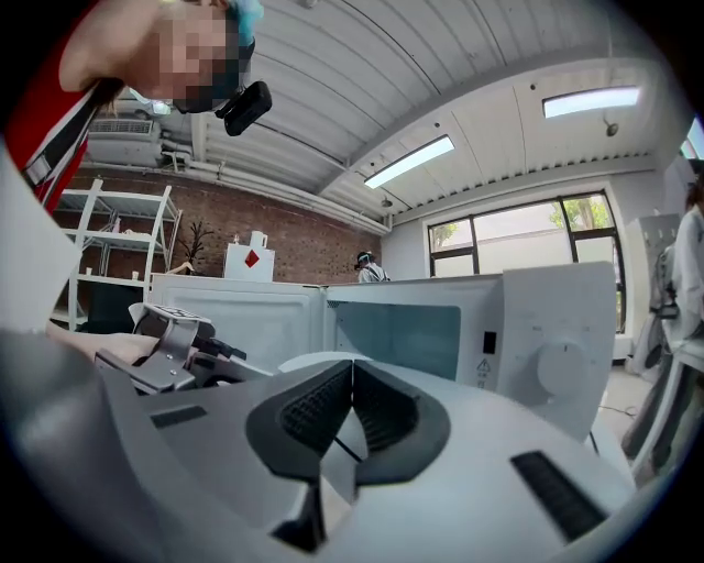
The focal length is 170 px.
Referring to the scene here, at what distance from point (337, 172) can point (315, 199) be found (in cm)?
51.3

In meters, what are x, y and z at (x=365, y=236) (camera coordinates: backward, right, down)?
(-3.436, 0.292, -0.872)

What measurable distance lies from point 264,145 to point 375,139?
1.349 meters

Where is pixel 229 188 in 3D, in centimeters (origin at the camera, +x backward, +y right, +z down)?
(-183.5, -171.1, -125.1)

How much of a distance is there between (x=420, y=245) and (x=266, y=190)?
2.726 m

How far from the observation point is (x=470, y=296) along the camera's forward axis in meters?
0.132

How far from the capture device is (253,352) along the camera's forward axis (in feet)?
0.864

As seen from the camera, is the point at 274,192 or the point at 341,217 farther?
the point at 341,217

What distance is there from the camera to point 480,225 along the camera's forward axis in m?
2.307

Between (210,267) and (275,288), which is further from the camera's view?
(210,267)

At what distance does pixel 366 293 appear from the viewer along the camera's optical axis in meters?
0.246

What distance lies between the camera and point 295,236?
8.141ft

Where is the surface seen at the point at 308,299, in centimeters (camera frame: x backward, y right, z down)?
(-32.8, -8.8, 4.4)

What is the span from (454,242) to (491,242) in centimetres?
61.8

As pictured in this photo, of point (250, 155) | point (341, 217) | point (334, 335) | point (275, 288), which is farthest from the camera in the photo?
point (341, 217)

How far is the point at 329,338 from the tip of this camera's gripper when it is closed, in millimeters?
259

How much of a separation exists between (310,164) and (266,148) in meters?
0.620

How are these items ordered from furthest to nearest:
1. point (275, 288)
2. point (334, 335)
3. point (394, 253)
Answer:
1. point (394, 253)
2. point (334, 335)
3. point (275, 288)

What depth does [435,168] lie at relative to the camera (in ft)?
6.247

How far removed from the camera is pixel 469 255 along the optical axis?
242.5 cm

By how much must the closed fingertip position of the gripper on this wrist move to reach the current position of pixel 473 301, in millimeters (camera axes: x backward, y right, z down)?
(-22, 116, -32)

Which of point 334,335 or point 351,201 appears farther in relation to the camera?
point 351,201

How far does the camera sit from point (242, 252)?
1.485 metres

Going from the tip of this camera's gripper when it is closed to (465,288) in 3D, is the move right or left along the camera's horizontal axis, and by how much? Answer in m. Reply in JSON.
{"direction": "right", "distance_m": 0.113}

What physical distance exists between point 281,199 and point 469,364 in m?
2.709

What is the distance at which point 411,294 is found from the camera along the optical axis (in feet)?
0.609

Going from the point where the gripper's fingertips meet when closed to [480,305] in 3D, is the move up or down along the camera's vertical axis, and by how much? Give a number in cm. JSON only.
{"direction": "up", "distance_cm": 2.9}
